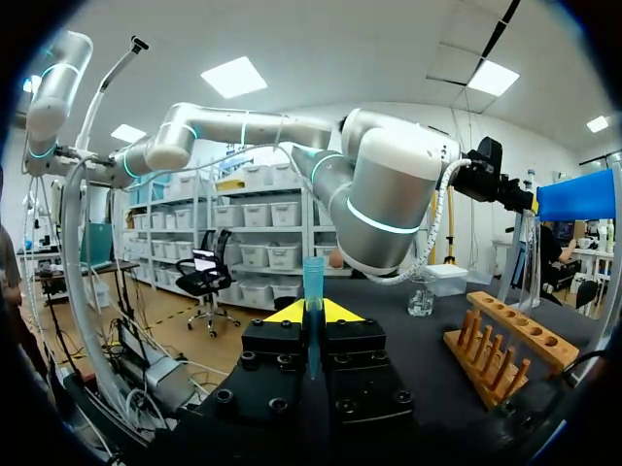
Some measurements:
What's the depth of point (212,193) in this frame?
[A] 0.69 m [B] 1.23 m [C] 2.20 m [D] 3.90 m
C
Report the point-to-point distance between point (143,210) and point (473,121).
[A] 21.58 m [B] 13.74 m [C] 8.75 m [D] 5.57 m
D
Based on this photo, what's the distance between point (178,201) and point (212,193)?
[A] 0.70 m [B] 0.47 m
A
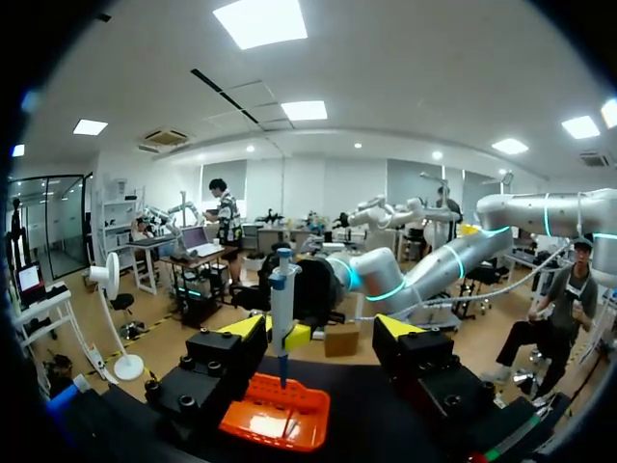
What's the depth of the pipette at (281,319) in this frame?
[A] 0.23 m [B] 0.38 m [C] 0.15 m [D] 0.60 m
A
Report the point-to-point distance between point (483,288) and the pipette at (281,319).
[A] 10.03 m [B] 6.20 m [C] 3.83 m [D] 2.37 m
C
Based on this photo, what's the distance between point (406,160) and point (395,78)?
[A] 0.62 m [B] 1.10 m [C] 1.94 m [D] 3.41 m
D
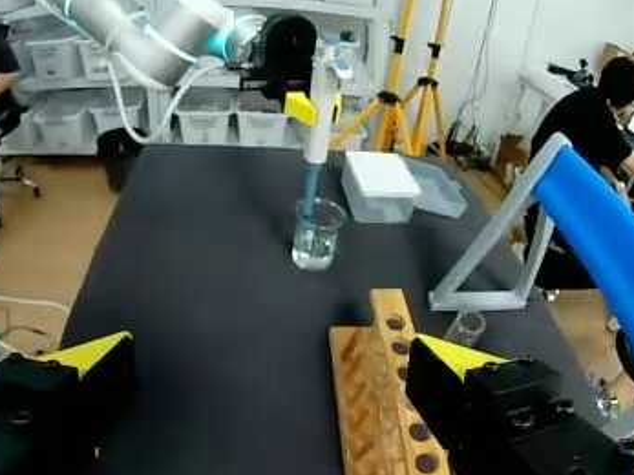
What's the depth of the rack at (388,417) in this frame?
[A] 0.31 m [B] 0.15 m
A
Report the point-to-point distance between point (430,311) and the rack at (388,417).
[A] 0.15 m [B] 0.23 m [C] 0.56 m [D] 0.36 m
B
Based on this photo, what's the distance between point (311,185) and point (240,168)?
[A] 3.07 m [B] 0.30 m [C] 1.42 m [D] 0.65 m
B
